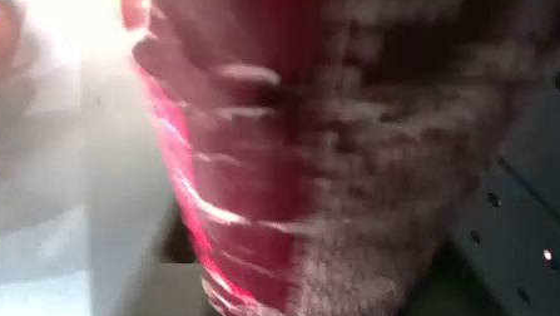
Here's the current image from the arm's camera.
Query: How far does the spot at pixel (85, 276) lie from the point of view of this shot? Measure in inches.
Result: Approx. 7.3 inches
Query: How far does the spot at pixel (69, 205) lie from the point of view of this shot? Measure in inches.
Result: Approx. 8.3 inches
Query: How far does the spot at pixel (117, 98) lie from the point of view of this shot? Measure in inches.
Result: Approx. 10.5 inches
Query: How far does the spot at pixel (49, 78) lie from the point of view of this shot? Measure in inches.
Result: Approx. 11.3 inches
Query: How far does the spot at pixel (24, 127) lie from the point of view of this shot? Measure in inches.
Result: Approx. 10.1 inches
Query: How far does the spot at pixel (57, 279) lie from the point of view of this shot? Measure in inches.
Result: Approx. 7.3 inches
